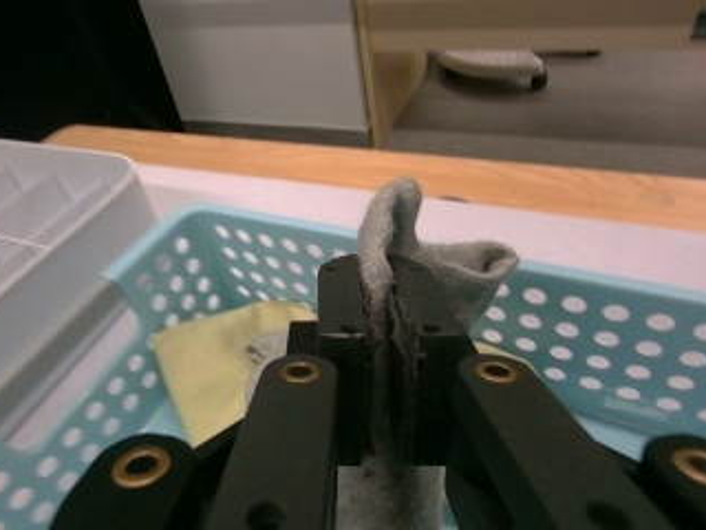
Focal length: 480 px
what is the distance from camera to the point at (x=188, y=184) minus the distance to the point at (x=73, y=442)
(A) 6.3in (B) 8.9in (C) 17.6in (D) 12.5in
B
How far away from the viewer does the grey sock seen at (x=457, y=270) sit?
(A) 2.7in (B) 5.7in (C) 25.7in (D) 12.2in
B
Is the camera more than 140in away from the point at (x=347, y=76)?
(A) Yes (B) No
B
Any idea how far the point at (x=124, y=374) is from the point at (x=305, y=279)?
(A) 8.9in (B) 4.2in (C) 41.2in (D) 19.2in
B
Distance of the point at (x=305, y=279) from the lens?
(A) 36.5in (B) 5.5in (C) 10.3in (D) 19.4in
C
